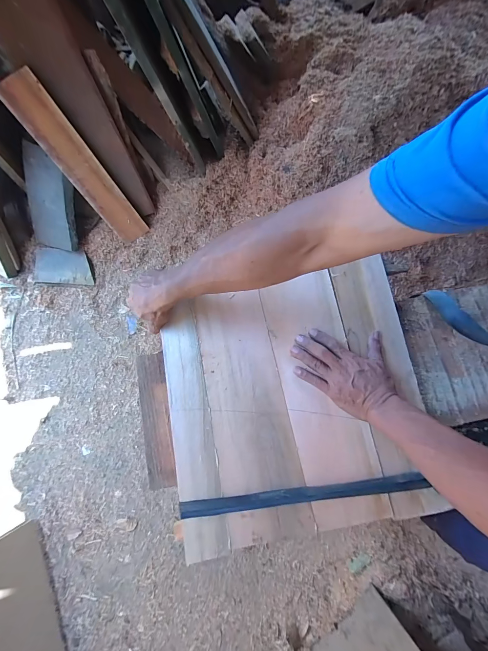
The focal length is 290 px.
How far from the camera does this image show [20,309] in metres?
1.063

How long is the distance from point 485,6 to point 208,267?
4.952 ft

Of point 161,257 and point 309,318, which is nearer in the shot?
point 309,318

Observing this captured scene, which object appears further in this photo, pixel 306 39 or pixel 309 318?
pixel 306 39

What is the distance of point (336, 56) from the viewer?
881 millimetres

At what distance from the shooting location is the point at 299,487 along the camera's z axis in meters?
0.445

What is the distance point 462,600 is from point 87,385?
139.1 centimetres

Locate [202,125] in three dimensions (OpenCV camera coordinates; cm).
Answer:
(-12.5, -59.8, 85.2)

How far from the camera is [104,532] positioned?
2.956ft

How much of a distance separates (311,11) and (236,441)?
4.372 feet

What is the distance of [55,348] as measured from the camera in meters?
1.034

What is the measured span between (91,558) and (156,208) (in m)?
1.213

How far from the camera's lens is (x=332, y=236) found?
26.5 centimetres

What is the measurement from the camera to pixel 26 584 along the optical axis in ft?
2.640

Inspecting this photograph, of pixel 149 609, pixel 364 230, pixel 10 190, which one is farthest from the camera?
pixel 10 190

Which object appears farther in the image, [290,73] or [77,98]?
[290,73]

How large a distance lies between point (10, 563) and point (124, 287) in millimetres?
892

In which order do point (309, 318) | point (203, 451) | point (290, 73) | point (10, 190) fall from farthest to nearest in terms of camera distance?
point (10, 190) > point (290, 73) > point (309, 318) > point (203, 451)

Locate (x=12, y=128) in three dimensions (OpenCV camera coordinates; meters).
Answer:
(-0.744, -0.633, 0.895)

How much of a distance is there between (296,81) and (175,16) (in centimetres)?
49.3

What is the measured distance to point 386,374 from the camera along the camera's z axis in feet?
1.462

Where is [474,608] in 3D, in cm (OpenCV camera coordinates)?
(70.8, 87.1, 90.4)

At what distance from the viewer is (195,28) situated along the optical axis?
2.233 feet
